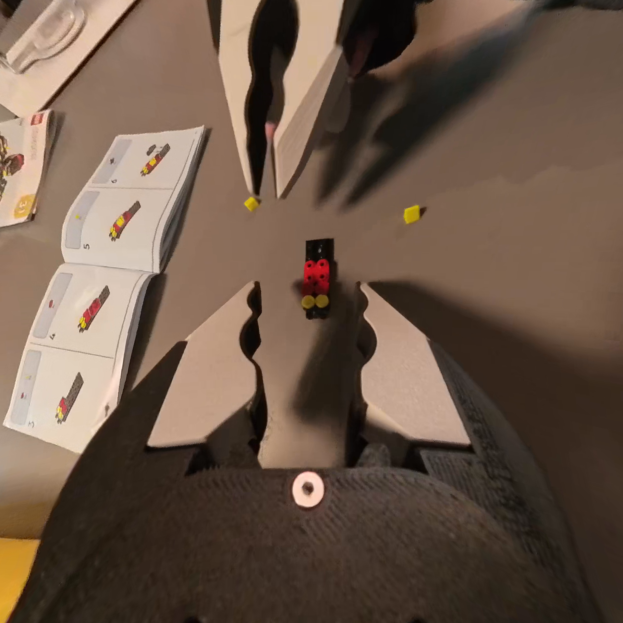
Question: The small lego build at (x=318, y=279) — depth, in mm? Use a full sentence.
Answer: The camera is separated from the small lego build at (x=318, y=279) by 161 millimeters.

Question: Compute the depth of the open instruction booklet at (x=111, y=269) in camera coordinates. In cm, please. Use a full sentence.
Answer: The open instruction booklet at (x=111, y=269) appears at a camera distance of 20.5 centimeters.

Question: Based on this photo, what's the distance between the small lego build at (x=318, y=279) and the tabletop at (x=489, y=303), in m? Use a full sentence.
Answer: The direct distance between the small lego build at (x=318, y=279) and the tabletop at (x=489, y=303) works out to 0.095 meters.

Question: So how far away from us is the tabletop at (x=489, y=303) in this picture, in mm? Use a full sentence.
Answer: Along the camera's viewing axis, the tabletop at (x=489, y=303) is 142 millimeters out.

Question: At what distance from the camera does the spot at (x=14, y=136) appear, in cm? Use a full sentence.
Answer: The spot at (x=14, y=136) has a depth from the camera of 28.1 centimeters.

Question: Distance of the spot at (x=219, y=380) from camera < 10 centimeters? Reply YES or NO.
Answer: YES

